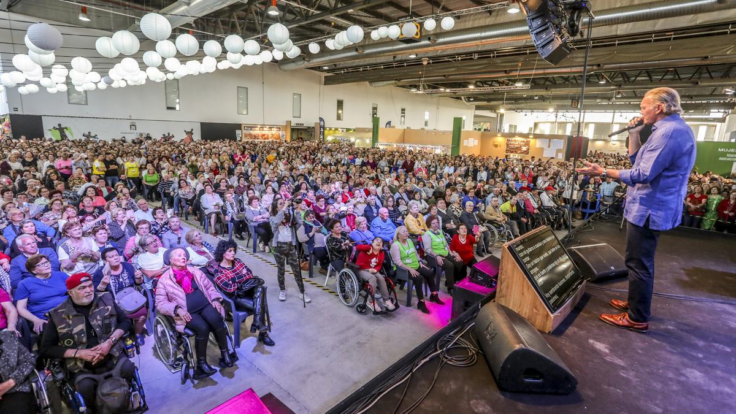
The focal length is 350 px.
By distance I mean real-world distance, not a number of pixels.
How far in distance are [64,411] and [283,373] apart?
163 centimetres

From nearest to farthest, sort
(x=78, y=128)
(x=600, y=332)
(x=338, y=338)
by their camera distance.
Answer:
1. (x=600, y=332)
2. (x=338, y=338)
3. (x=78, y=128)

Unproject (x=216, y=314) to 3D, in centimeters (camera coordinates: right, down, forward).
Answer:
(-134, 94, 310)

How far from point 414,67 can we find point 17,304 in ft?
51.3

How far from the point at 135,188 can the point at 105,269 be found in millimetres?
7044

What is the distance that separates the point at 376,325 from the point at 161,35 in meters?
5.01

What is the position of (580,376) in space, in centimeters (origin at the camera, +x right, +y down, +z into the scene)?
(115, 92, 191)

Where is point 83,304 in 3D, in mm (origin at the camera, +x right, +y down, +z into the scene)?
(-2096, 718, 2590)

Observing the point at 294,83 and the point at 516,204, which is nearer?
the point at 516,204

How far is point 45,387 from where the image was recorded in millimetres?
2271

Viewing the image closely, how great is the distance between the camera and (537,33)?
3.92m

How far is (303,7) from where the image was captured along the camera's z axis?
384 inches

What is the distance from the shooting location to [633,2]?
6895 millimetres

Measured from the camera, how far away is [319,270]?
564 cm

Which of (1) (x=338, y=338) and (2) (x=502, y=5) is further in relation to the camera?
(2) (x=502, y=5)

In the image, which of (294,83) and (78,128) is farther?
(294,83)

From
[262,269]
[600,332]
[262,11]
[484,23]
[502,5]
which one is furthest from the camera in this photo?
[262,11]

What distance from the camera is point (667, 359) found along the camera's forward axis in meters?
2.03

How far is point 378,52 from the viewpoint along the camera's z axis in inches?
449

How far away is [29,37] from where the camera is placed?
14.5ft

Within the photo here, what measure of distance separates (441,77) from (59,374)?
58.5 ft

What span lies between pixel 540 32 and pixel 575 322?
3129mm

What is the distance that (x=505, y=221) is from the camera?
7203 mm
